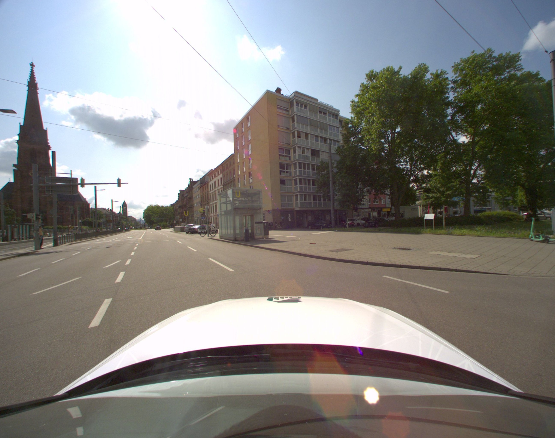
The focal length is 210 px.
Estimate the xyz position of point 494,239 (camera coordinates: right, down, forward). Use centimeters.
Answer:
(1158, 118, 1127)

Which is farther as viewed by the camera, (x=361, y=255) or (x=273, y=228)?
(x=273, y=228)

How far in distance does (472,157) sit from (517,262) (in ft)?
87.0

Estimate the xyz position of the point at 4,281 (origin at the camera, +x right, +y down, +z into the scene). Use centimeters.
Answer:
(-900, 204, 674)

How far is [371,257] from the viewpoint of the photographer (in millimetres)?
8063

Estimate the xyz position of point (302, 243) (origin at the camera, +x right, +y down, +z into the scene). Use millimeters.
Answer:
(1353, 1663, 13409)

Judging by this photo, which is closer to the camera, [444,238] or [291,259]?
[291,259]

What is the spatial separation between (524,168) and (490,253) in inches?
903

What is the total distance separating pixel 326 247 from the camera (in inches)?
445

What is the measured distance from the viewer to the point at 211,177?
64097 mm

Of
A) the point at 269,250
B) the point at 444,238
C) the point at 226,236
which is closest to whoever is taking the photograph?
the point at 269,250

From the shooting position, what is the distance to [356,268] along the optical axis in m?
6.69

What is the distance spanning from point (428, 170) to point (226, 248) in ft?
108

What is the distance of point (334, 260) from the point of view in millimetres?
7928

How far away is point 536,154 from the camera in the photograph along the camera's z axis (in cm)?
2152

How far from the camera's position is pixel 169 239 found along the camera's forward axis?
2214 centimetres

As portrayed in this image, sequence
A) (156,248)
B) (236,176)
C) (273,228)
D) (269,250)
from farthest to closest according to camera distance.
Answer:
1. (236,176)
2. (273,228)
3. (156,248)
4. (269,250)

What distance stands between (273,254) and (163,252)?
6.83 meters

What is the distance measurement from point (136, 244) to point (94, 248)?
262cm

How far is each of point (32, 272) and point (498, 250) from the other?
18554mm

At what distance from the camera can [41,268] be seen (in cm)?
873

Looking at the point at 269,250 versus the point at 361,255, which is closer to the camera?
the point at 361,255

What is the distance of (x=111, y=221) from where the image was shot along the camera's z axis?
5345cm
